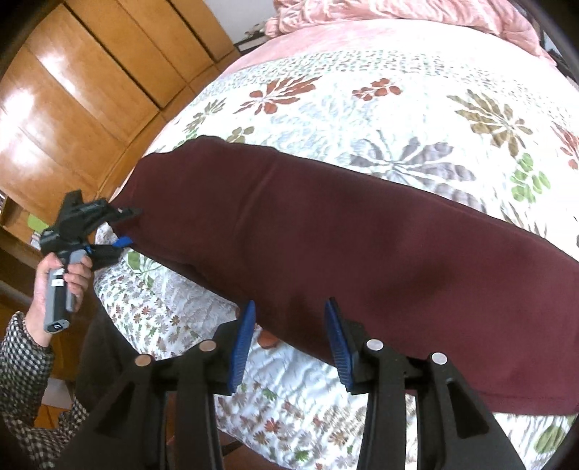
Input: Does the point at (144, 310) lie farther from the camera than the point at (423, 302)? (yes/no)
Output: Yes.
Input: From the camera, how far is the point at (233, 134), in cm?
Output: 32.8 centimeters.
Input: Give the depth of the floral bedspread at pixel (398, 109) relative to the camera. Answer in cm.
Output: 22.1 centimeters.
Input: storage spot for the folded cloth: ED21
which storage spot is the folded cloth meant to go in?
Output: ED21
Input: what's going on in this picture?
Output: a long dark maroon cloth is spread across a bed with a floral cover, with dark gripper fingers at the bottom and a hand holding another gripper device on the left.
